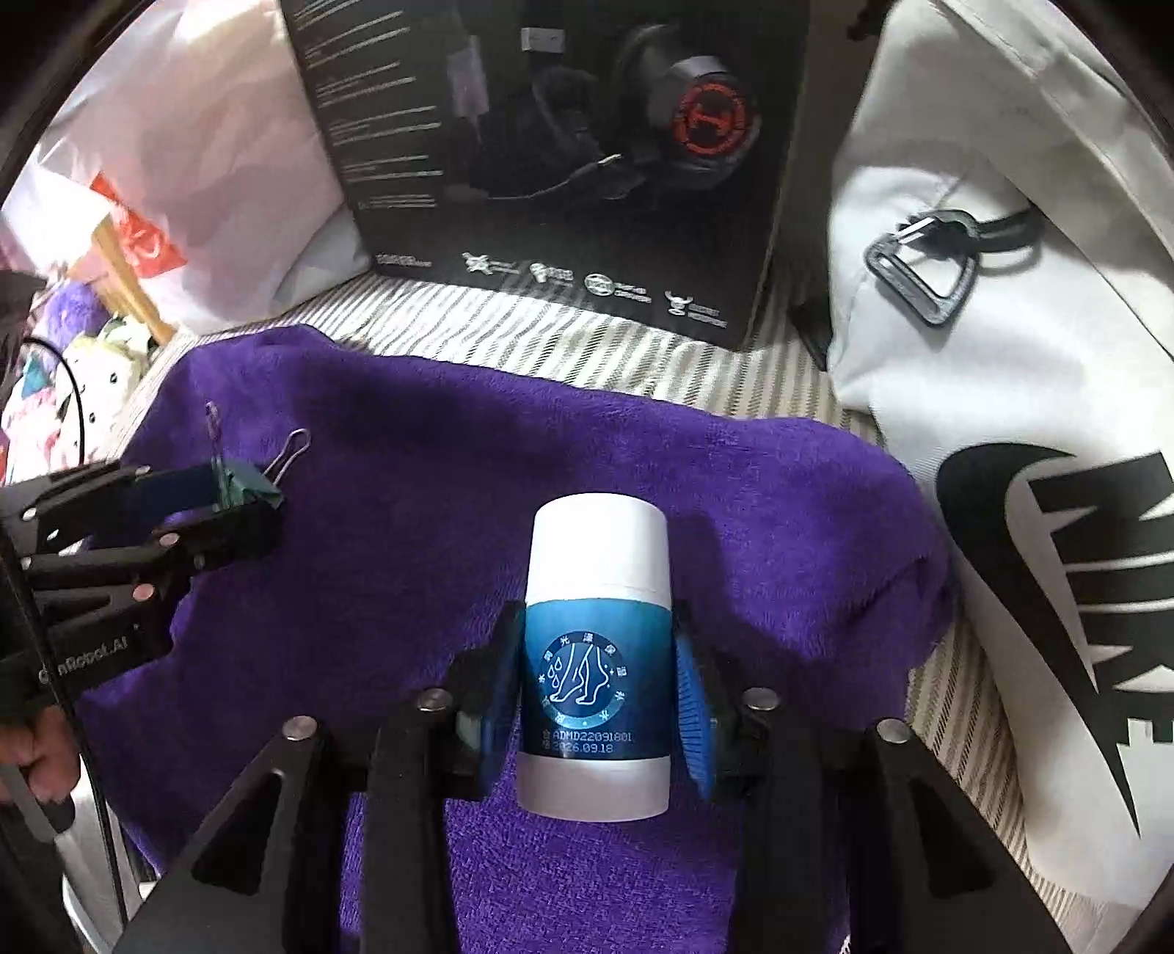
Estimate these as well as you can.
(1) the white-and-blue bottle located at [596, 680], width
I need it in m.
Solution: 0.033 m
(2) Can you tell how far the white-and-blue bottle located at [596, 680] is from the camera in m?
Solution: 0.086 m
